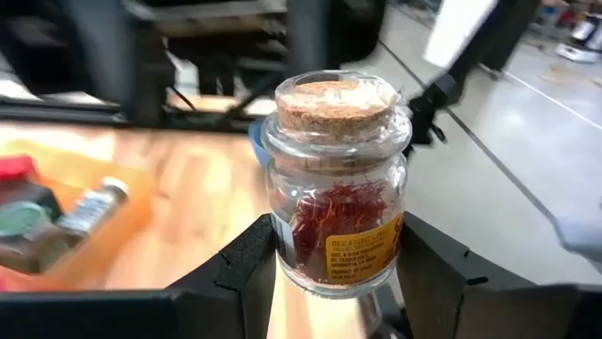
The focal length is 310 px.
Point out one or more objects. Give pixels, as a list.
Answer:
- clear jar (336,184)

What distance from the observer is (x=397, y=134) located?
2.91 inches

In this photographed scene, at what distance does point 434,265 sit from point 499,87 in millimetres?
4763

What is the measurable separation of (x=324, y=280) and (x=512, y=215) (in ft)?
7.518

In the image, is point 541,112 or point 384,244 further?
point 541,112

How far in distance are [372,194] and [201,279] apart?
44 mm

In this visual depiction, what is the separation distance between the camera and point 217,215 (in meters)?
0.487

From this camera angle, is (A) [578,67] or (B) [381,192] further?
(A) [578,67]

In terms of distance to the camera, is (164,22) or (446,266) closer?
(446,266)

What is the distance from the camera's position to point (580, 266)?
1.662m

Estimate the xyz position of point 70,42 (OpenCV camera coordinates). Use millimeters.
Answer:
(-96, -53, 124)

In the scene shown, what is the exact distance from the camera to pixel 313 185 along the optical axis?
0.247 feet

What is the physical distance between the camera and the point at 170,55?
16.0 cm

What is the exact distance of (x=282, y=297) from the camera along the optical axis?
390 mm

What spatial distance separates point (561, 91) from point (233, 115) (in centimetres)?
513.4

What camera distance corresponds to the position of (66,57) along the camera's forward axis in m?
0.131

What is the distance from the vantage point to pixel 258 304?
7.6cm

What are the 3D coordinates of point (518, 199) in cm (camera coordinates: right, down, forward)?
(148.8, 18.7, 208.6)
